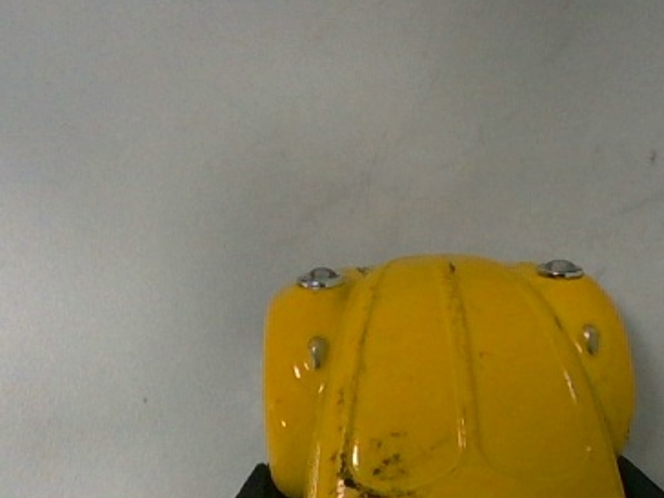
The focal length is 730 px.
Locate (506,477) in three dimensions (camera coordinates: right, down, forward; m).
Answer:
(0.019, 0.024, 0.075)

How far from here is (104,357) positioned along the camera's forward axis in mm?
105

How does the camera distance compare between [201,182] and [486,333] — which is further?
[201,182]

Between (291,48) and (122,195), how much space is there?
34 millimetres

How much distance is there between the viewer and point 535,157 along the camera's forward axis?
113mm

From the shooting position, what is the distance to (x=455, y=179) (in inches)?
4.38

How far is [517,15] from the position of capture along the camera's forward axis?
0.381 feet

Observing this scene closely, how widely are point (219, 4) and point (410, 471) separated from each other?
77mm

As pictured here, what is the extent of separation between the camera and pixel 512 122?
0.113 metres

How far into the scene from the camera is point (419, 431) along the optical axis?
0.076 meters

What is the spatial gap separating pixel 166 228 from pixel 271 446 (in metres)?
0.040

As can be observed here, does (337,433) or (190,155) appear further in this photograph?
(190,155)

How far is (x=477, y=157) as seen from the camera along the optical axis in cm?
11.2

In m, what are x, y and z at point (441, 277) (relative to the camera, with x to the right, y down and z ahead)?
(0.013, 0.003, 0.085)

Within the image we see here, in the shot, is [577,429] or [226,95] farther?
[226,95]

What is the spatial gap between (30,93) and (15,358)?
0.040 meters

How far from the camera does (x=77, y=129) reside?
0.110 m

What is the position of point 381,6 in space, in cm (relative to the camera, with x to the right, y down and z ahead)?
(0.8, -3.7, 11.5)

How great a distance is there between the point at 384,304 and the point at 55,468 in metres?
0.056

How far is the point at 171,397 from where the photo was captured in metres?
0.103

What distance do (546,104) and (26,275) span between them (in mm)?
83
